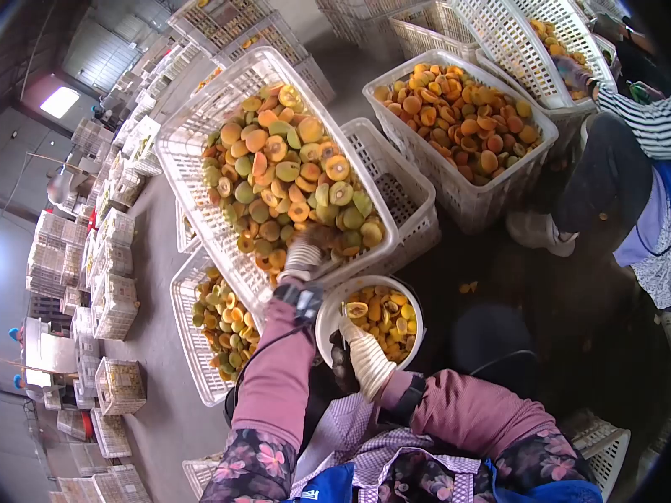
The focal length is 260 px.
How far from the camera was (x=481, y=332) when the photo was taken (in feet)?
1.074

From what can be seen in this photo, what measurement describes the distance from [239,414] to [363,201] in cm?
44.3

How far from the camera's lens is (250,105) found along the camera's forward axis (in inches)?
21.13

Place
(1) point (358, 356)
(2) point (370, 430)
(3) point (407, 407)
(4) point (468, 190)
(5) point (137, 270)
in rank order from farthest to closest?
(5) point (137, 270) > (4) point (468, 190) > (2) point (370, 430) > (1) point (358, 356) > (3) point (407, 407)

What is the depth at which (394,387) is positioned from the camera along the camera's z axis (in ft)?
1.005

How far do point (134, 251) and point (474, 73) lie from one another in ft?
8.469

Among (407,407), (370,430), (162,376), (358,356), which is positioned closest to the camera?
(407,407)

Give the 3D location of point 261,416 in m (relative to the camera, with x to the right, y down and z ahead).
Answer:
(-0.094, 0.215, 0.275)

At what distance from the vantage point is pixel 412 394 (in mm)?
288

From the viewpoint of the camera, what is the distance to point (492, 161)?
507 mm

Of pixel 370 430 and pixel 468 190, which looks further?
pixel 468 190

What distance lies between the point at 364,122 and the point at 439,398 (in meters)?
0.687

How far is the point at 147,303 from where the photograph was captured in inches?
56.26

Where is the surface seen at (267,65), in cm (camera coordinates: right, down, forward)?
(-14.8, -42.9, 46.2)

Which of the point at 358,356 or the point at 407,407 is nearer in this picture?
the point at 407,407

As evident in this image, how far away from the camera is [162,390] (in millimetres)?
1130

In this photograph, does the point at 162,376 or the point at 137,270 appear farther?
the point at 137,270

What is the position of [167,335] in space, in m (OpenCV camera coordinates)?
(-0.982, 0.495, 1.220)

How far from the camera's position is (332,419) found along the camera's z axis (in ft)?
1.403

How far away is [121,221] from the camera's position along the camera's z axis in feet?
5.727

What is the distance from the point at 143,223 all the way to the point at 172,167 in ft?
6.173

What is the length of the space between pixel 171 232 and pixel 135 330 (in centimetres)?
86.9

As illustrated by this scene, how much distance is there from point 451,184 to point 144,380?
2.051 m
